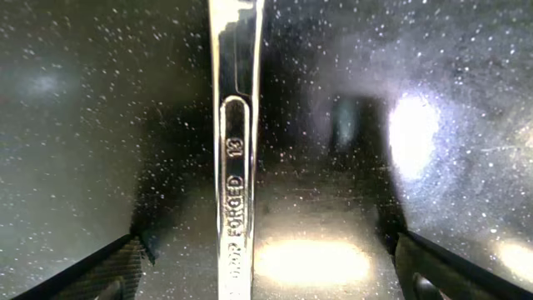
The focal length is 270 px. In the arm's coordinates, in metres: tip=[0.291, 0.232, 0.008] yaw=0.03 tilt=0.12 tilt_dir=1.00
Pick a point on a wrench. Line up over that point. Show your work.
Wrench: pixel (236, 167)
Going straight down, the gripper lands at: (261, 250)
Gap right in the image ~ -0.007 m
Gap up in the image ~ 0.035 m
Image right, in the arm's axes = (cos(yaw), sin(yaw)) = (cos(0.03), sin(0.03)) = (1.000, 0.030)
Image up, in the arm's axes = (-sin(yaw), cos(yaw)) = (-0.030, 1.000)
Move = gap right * image right + gap up * image up = -0.007 * (1.000, 0.030) + 0.035 * (-0.030, 1.000) = (-0.008, 0.035) m
New position = tip + move = (0.291, 0.232) + (-0.008, 0.035) = (0.283, 0.267) m
Length of the move = sqrt((-0.008)**2 + 0.035**2) = 0.036 m
Already lined up (within 0.02 m)? 0.036 >= 0.02, so no
